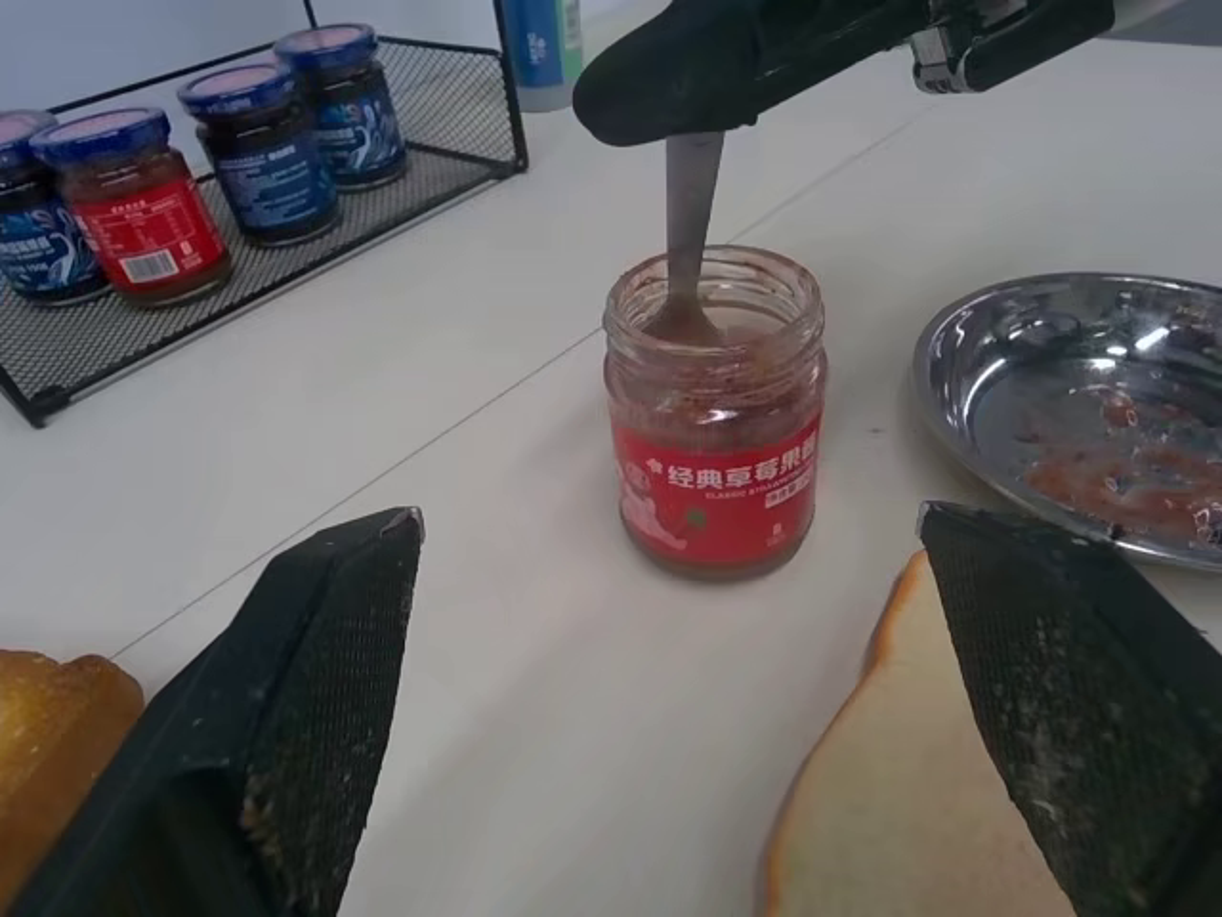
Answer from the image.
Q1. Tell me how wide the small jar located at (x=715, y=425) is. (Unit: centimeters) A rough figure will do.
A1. 5 centimeters, roughly.

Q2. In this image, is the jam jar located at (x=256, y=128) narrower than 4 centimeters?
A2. No.

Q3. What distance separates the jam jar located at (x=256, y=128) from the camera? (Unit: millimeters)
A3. Looks like 379 millimeters.

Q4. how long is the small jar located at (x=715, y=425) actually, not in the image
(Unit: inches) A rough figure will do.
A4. That's around 4 inches.

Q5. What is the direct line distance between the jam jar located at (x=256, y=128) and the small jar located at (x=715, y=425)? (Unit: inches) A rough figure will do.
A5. That's roughly 13 inches.

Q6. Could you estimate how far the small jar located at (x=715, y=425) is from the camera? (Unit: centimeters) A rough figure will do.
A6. Close to 17 centimeters.

